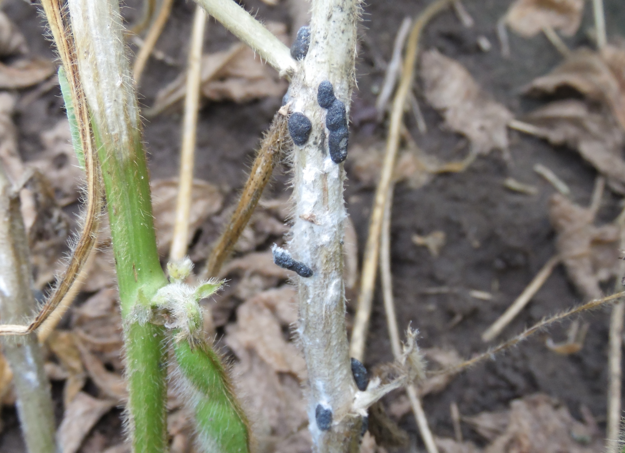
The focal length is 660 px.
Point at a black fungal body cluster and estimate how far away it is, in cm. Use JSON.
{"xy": [334, 122], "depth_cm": 8.6}
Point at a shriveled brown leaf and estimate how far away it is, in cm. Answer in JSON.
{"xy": [229, 77], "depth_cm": 16.2}
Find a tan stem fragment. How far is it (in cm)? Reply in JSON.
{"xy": [188, 138], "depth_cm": 14.5}
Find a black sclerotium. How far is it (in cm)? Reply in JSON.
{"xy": [290, 262], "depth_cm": 9.1}
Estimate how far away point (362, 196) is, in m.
0.159
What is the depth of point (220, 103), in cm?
16.2
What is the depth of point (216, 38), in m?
0.167
